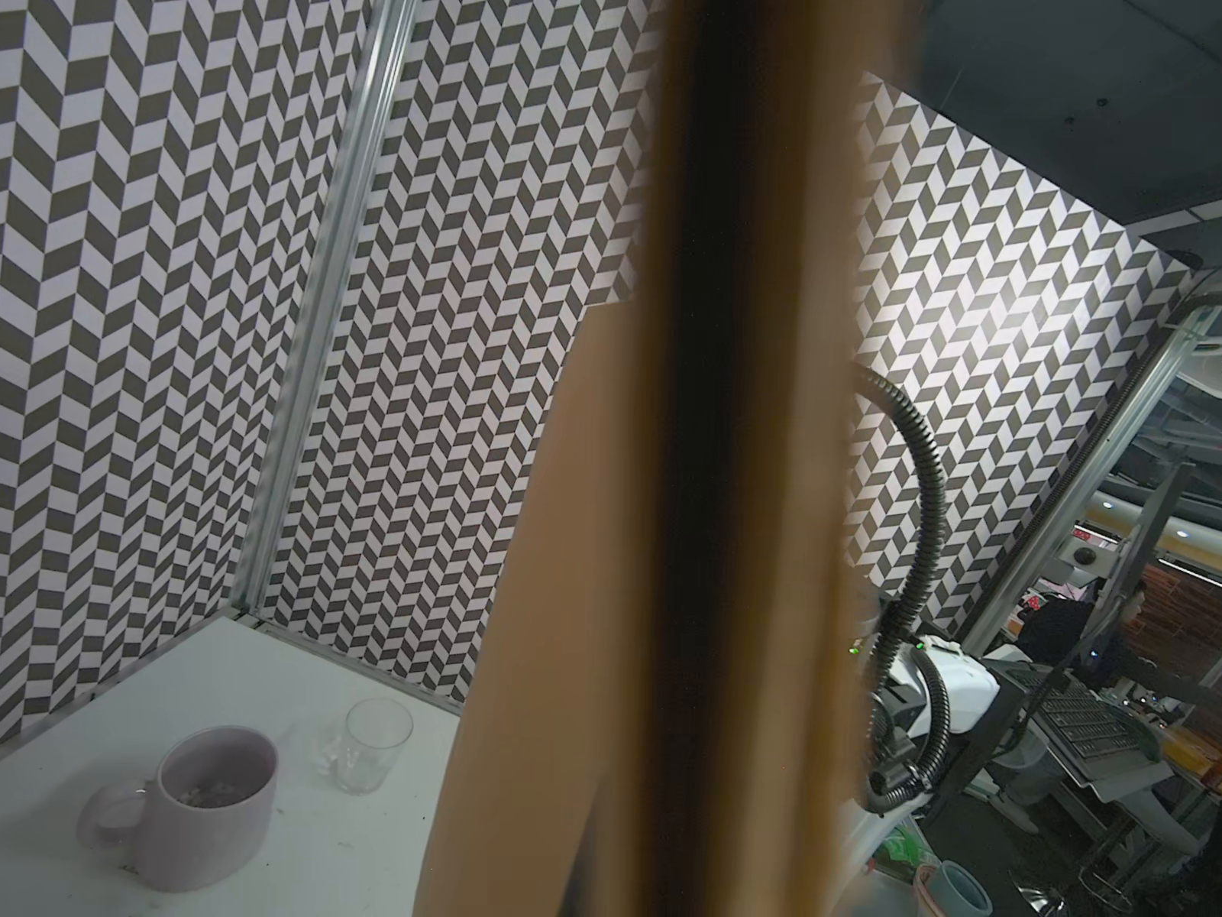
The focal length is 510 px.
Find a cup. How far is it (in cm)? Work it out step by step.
Location: (196, 835)
Endpoints: (159, 763), (226, 875)
Apparent span = sqrt((226 - 159)**2 + (875 - 763)**2) = 131 px
Physical span ~ 11.3 cm
Depth = focal length * physical span / apparent span = 510 * 11.3 / 131 = 44.0 cm
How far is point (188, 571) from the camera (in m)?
0.636
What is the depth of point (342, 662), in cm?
74.9
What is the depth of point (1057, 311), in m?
0.640
